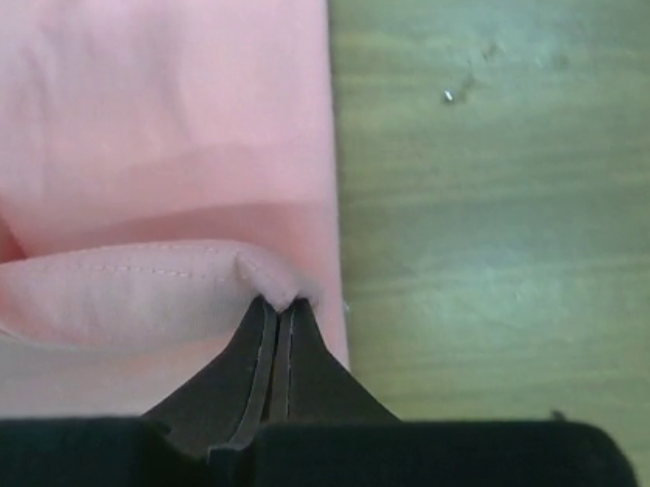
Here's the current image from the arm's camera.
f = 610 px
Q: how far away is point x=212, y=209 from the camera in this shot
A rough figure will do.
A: Approximately 0.18 m.
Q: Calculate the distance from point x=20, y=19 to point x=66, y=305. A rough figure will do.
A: Approximately 0.08 m.
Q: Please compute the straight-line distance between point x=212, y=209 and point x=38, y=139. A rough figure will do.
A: Approximately 0.06 m.
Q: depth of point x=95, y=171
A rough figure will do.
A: Approximately 0.18 m.
